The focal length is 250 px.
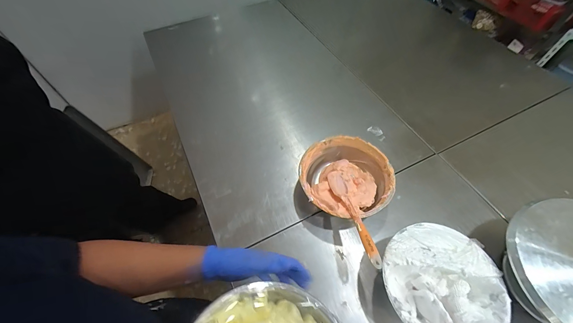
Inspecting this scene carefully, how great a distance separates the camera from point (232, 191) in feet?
2.28

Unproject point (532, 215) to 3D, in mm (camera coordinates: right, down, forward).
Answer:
(501, 110, 509)

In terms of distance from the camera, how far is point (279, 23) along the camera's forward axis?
116.5 centimetres

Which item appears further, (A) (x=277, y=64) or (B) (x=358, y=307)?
(A) (x=277, y=64)

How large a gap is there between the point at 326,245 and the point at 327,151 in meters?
0.25

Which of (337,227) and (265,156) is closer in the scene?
(337,227)

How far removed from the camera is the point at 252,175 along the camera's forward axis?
73.1cm

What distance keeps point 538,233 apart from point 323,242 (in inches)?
16.63

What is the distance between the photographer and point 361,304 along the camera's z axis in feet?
1.77

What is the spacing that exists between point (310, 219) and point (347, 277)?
0.15m

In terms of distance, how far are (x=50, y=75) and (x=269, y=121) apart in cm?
157.4

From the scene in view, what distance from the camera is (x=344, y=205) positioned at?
1.977ft

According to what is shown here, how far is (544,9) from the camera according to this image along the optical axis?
5.143 ft

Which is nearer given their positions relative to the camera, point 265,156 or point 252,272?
point 252,272

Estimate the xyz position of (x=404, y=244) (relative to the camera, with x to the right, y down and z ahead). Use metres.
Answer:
(0.241, 0.169, 0.512)

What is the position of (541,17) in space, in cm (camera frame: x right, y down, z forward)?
(163.3, -92.5, 160.4)

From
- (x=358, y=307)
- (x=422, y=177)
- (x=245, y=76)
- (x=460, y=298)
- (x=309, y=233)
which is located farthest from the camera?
(x=245, y=76)

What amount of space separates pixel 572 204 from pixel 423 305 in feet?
1.18

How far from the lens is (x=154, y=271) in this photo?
34.9 centimetres

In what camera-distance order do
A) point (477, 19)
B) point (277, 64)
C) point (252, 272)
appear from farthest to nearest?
point (477, 19) > point (277, 64) > point (252, 272)

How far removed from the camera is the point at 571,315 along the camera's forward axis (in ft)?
1.39

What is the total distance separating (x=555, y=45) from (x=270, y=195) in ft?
7.40

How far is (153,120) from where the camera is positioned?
1759 mm
